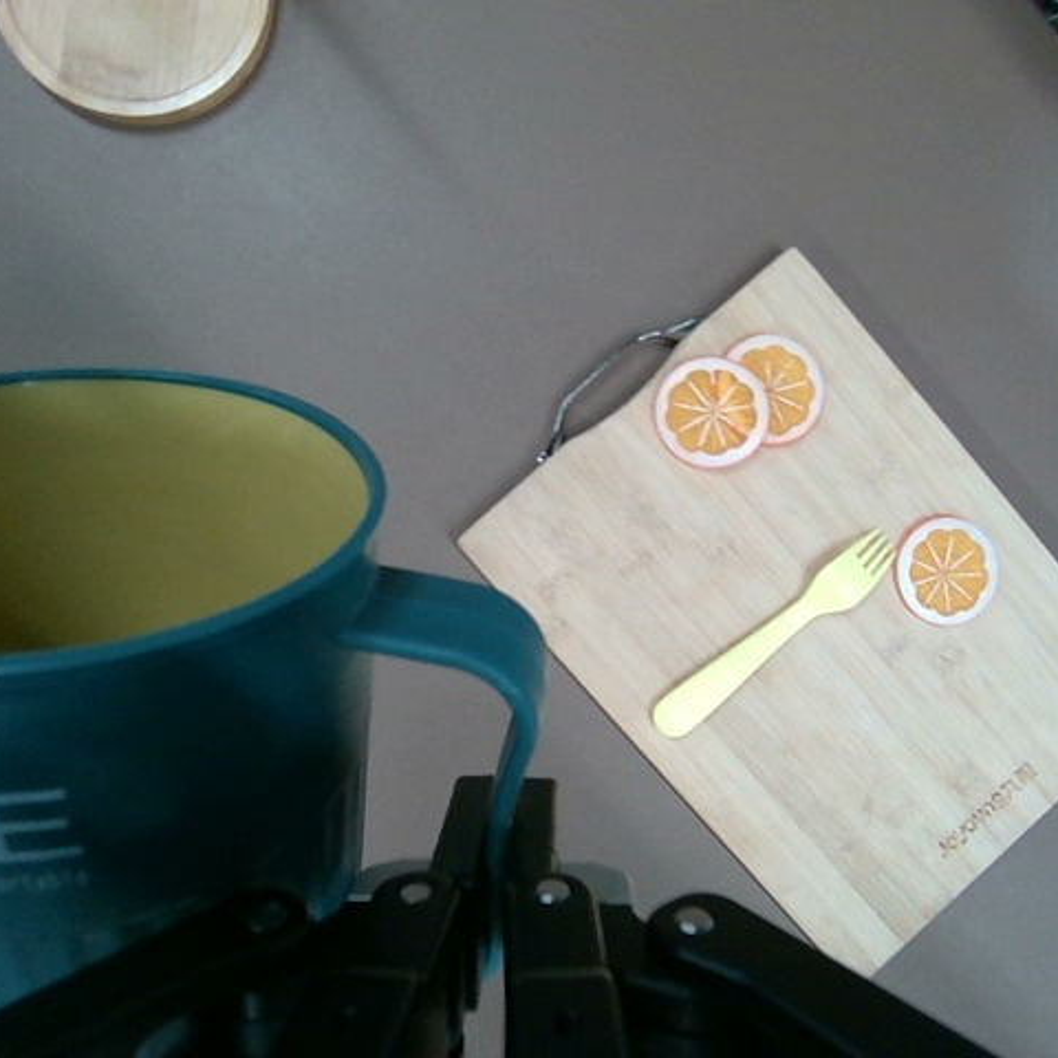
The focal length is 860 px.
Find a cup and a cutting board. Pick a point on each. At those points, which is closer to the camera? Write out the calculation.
Cup: at (122, 605), depth ≈ 15.7 cm
Cutting board: at (895, 748), depth ≈ 46.3 cm
Depths: 15.7 < 46.3
Closer: cup
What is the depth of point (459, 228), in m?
0.451
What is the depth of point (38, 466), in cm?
14.0
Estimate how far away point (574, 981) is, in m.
0.095
